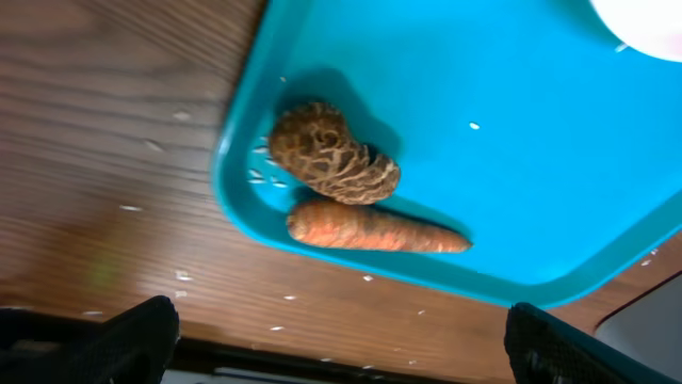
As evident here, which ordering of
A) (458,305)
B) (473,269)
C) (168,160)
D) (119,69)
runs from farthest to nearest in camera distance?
(458,305)
(473,269)
(168,160)
(119,69)

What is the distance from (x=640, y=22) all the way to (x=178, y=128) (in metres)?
0.214

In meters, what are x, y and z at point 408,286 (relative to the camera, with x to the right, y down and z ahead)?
(0.051, 0.071, 0.265)

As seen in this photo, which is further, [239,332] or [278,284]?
[239,332]

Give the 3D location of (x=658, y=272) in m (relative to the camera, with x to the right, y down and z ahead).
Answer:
(0.280, 0.070, 0.304)

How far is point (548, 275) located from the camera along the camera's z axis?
28.1cm

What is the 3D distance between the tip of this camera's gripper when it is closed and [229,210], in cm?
9.9

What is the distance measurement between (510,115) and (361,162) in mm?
88

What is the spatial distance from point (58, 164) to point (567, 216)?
0.302 metres

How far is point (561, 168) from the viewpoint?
20.9 centimetres

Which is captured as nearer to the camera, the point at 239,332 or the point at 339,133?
the point at 339,133

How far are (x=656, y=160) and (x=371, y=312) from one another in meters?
0.220

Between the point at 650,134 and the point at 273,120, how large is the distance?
218 mm

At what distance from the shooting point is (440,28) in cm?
14.8

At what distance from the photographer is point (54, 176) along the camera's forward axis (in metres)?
0.168

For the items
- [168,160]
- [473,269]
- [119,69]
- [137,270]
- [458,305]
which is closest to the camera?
[119,69]

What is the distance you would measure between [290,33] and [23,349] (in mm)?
239

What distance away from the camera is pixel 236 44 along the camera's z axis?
0.143 metres

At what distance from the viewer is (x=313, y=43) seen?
14.5 cm

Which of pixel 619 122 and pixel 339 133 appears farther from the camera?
pixel 619 122

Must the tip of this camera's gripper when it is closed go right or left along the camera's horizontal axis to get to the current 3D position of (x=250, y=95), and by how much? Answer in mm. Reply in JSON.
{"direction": "left", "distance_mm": 36}

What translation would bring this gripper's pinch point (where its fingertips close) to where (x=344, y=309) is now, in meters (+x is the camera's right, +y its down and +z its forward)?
(0.003, 0.058, 0.177)

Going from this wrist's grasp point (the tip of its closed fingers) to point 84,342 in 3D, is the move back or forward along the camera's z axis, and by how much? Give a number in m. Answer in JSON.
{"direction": "back", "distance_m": 0.030}

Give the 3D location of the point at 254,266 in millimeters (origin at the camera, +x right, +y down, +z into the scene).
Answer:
(-58, 48, 228)

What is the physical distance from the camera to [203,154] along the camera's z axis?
0.566 ft

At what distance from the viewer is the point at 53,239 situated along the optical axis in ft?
0.627

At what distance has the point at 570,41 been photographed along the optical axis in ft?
0.524
